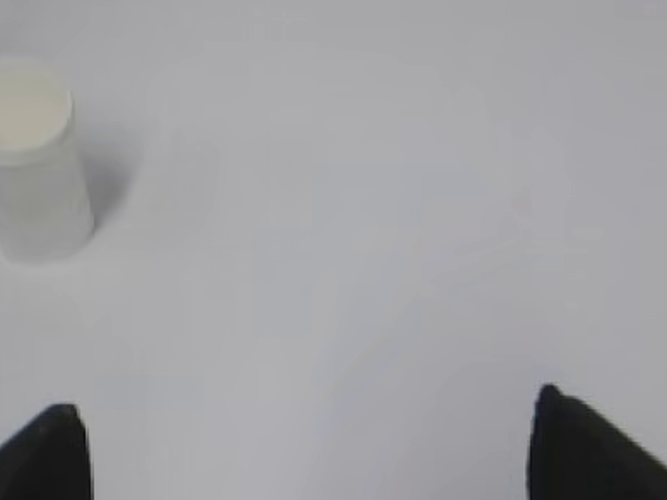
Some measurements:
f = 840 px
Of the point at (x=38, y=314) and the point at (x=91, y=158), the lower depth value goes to the point at (x=38, y=314).
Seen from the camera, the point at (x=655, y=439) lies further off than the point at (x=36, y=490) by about 310 mm.
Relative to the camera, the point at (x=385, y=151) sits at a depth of 538 mm.
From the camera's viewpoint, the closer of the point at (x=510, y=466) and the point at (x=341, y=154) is the point at (x=510, y=466).
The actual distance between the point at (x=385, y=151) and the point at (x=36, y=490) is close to 456 mm.
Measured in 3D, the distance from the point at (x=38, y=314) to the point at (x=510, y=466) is 254 mm.
